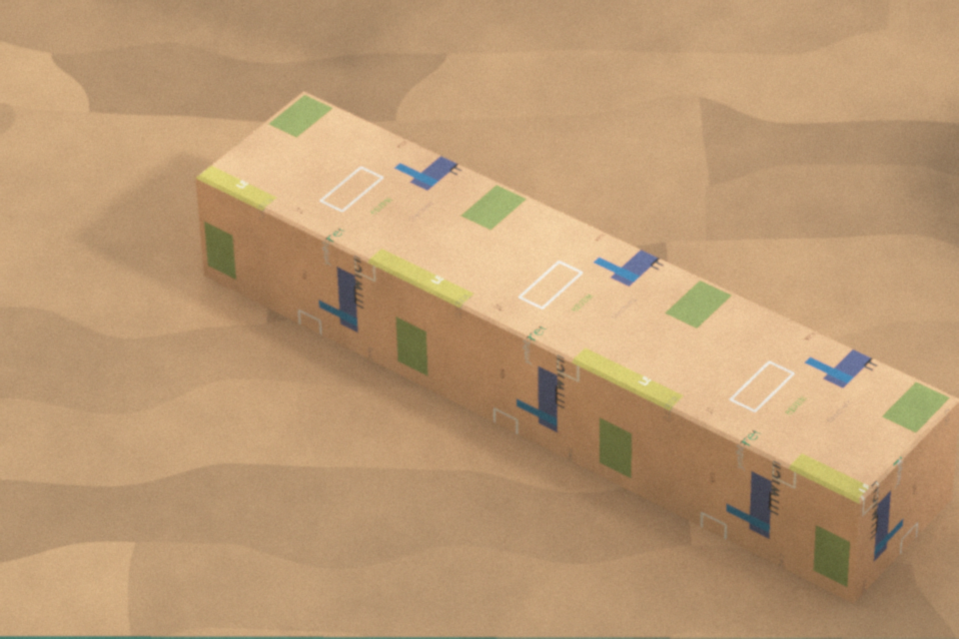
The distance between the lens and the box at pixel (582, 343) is 94.7 centimeters.
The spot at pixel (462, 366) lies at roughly 97.2 centimeters from the camera.
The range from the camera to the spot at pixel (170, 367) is 99.5 centimeters.
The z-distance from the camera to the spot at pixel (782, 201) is 103.9 centimeters.
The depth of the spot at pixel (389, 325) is 98.1 centimeters.
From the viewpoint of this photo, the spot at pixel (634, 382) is 93.6 centimeters away.
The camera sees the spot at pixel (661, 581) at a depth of 93.5 centimeters.
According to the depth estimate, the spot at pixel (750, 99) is 107.2 centimeters from the camera.
